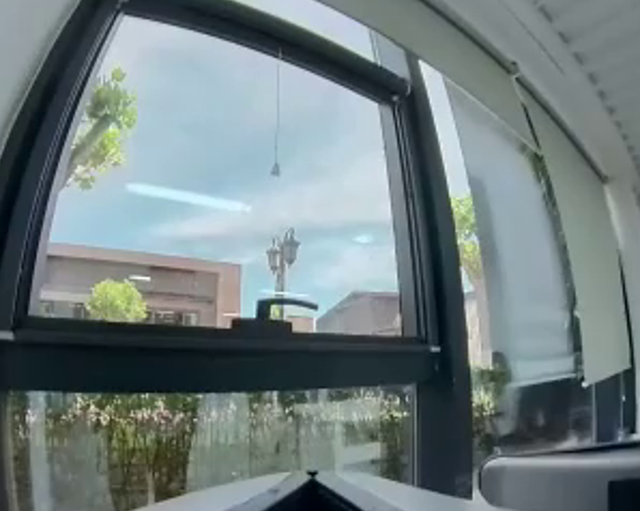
[request] What distance separates the spot at (284, 129) from the camera? I need it in mm. Digits only.
[reply] 726
[request] Please compute the straight-line distance between the spot at (224, 355) and the spot at (44, 243). I need it in mm. Digits only.
[reply] 337
[request] Range to the spot at (86, 486)? I need it in mm. Digits only.
[reply] 390
